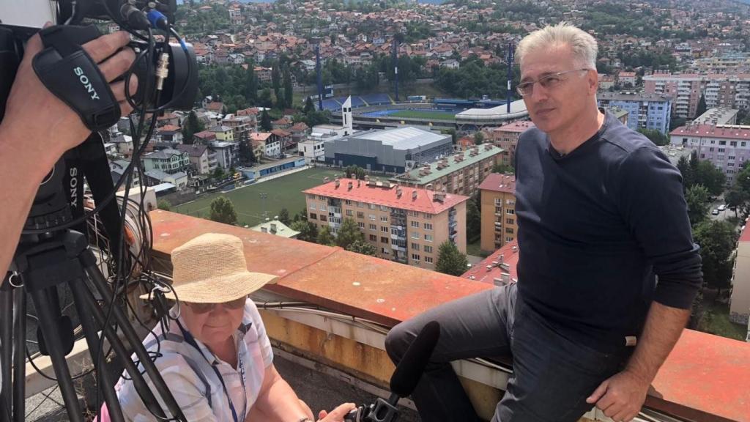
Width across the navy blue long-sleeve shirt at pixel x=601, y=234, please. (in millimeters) Close to 532 millimeters.
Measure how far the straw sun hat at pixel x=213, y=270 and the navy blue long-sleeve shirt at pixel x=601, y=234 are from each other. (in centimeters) Straight line: 102.2 centimeters.
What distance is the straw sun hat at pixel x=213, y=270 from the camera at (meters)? Maybe 2.288 meters.
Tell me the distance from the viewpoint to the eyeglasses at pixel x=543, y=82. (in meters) The camera is 2.331 meters from the eyeglasses at pixel x=543, y=82.
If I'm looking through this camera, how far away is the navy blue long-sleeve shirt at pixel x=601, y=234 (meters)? Somewhere near 2.286 meters.
